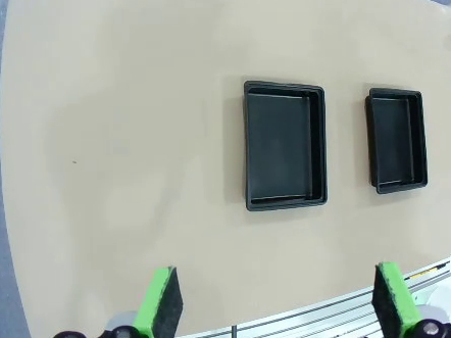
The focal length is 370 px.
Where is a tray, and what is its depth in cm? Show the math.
Position in the image: (395, 116)
Opposite edges: (392, 90), (400, 190)
Span in pixels = sqrt((400 - 392)^2 + (190 - 90)^2) = 100 px
True span: about 18.9 cm
Distance from the camera = focal length * true span / span in pixels = 370 * 18.9 / 100 = 69.9 cm
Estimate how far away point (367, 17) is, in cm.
66.6
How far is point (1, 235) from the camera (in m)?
1.04
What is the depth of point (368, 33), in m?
0.67
